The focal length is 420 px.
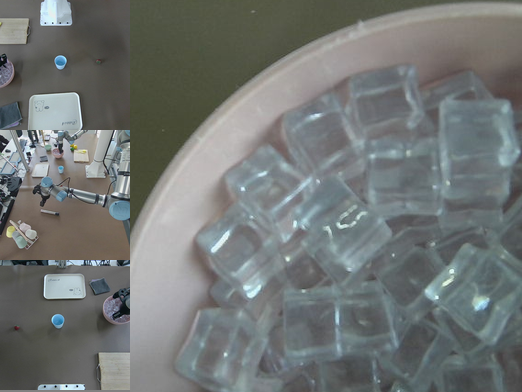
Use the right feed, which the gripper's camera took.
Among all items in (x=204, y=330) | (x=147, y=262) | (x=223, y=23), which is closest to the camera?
(x=147, y=262)

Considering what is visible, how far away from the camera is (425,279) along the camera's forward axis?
0.15m

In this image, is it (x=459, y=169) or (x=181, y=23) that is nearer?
(x=459, y=169)

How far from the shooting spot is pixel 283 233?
0.14 meters

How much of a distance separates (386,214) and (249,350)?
67 mm

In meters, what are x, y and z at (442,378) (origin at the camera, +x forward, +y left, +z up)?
(0.157, -0.043, -0.067)

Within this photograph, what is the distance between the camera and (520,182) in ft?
0.47

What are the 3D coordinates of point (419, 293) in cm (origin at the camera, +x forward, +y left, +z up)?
(15.0, -3.3, -3.4)

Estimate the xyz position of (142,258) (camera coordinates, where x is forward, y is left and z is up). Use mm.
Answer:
(116, 51, -17)

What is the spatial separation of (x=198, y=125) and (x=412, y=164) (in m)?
0.12

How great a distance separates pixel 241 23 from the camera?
8.54 inches

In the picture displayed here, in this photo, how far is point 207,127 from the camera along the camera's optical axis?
0.11 meters

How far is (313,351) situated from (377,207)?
58 millimetres

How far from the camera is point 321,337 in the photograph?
0.15 m

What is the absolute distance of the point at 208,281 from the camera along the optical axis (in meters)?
0.15

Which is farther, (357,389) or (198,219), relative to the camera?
(357,389)

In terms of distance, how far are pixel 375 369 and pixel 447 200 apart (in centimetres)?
7.0

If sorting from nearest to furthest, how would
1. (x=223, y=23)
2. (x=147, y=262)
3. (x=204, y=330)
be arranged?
(x=147, y=262) → (x=204, y=330) → (x=223, y=23)

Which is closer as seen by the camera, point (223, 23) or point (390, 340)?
point (390, 340)

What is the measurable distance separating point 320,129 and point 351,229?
0.112 ft

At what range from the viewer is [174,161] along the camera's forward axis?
0.373 feet

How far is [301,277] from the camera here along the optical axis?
0.493 feet
